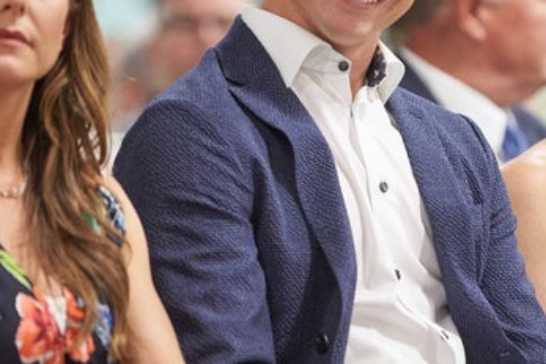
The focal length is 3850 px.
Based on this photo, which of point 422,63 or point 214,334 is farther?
point 422,63

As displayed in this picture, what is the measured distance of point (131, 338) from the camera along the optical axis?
543cm

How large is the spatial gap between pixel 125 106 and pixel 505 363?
331 inches

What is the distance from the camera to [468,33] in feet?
30.9

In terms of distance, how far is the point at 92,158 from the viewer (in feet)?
18.7

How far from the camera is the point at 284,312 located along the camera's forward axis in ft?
18.6

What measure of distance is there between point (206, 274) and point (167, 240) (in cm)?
16

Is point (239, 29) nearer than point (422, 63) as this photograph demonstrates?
Yes

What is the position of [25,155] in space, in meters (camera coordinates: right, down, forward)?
(-0.37, -0.04, 5.69)

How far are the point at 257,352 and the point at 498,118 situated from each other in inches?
142

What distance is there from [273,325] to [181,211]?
0.22 m

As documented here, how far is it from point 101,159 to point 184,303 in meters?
0.33

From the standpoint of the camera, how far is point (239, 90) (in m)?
5.89

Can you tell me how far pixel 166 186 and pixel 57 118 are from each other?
0.21m

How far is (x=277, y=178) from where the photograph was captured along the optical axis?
577 centimetres

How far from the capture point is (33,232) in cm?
545

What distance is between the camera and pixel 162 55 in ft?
39.2

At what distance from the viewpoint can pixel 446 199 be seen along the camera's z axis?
6051mm

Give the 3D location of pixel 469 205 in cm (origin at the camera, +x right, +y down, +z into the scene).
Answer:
(31, 4, 613)

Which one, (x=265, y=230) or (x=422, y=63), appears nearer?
(x=265, y=230)

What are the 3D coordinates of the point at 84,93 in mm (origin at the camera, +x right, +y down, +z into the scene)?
(-286, -133, 5833)
